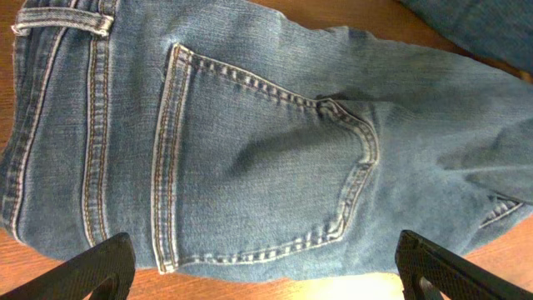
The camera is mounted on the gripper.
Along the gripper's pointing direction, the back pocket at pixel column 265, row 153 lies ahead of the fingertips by 8.2 centimeters.
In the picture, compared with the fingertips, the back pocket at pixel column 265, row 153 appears higher.
